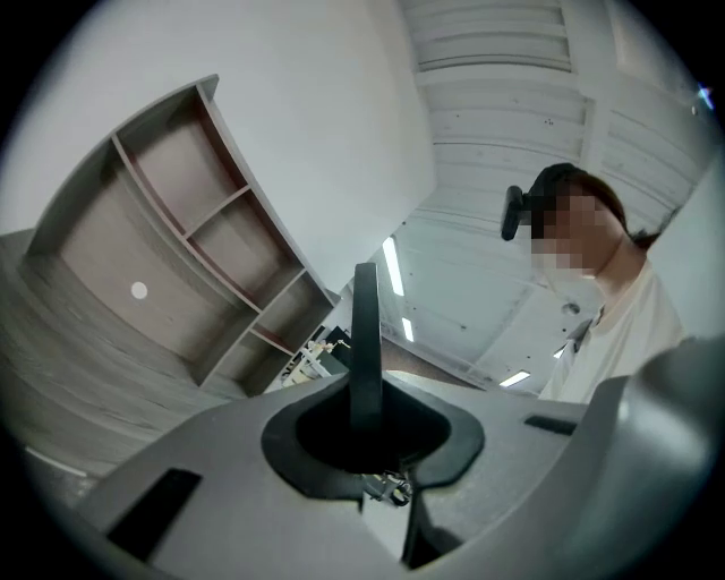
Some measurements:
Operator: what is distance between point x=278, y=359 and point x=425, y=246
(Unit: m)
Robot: Best guess: 2.45 m.
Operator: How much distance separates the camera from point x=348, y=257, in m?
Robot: The depth is 0.98 m.
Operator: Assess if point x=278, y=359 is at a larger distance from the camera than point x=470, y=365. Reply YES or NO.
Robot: NO.
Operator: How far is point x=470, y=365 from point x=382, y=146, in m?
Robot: Estimated: 5.60 m.
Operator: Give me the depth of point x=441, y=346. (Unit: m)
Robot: Point x=441, y=346 sits about 4.75 m away.
